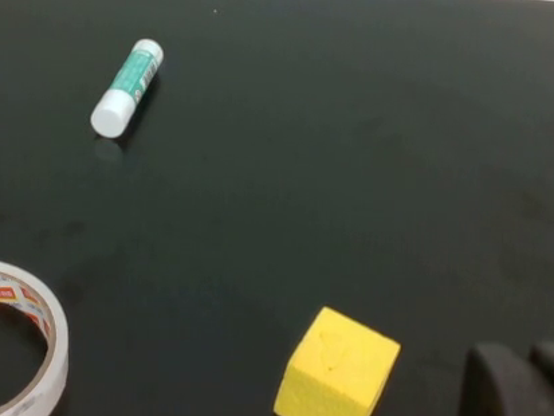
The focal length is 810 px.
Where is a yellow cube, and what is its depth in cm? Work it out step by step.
Pixel: (336, 379)
Opposite edges: (290, 358), (377, 401)
Span in pixels = √((377 - 290)² + (401 - 358)²) = 97 px
True span ≈ 3.7 cm
Distance = focal length × true span / span in pixels = 810 × 3.7 / 97 = 30.9 cm
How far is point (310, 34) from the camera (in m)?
0.586
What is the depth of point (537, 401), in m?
0.094
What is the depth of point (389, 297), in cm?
40.4
